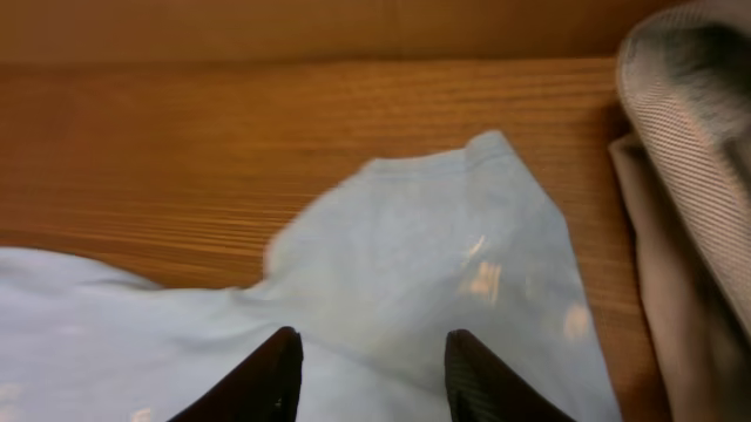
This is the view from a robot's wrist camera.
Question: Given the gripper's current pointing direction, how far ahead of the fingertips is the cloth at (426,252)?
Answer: 139 mm.

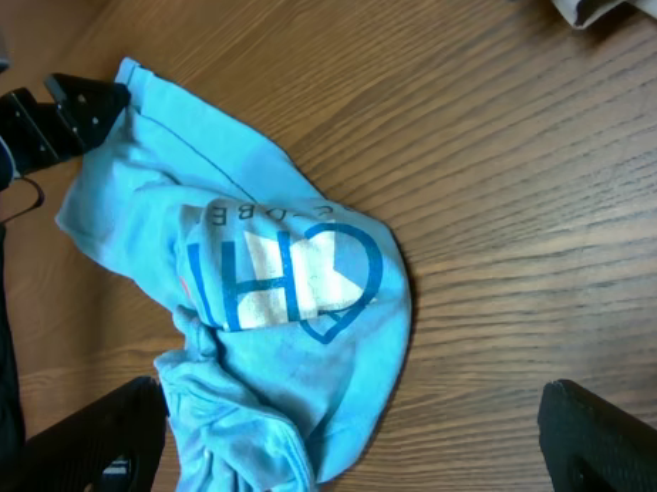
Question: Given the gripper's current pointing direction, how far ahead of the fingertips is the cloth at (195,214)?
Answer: 191 mm.

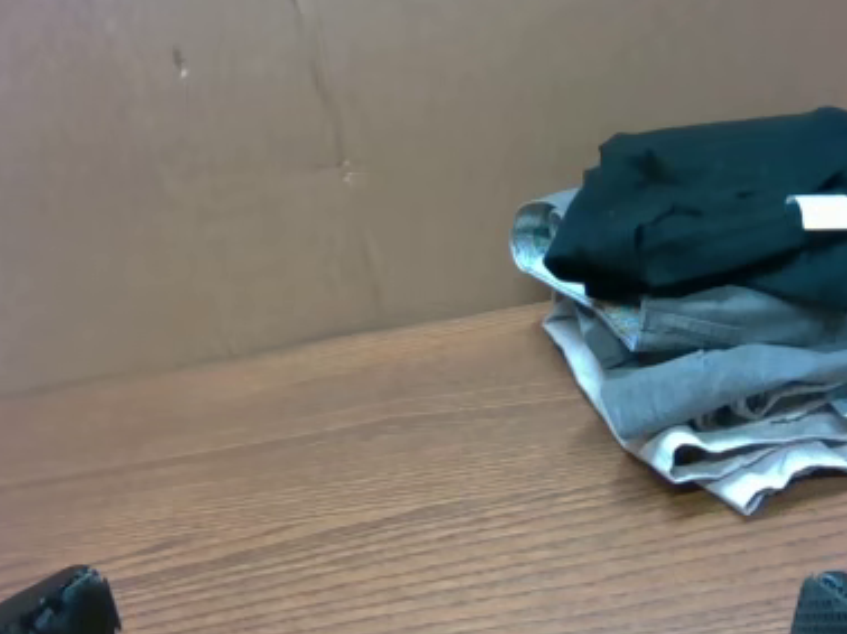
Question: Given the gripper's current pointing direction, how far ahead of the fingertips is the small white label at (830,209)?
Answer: 281 mm.

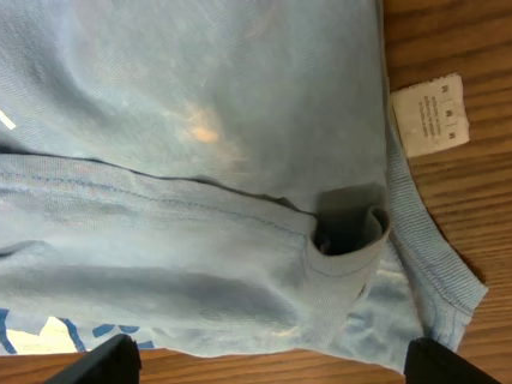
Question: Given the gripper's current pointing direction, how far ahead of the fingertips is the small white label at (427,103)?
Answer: 68 mm.

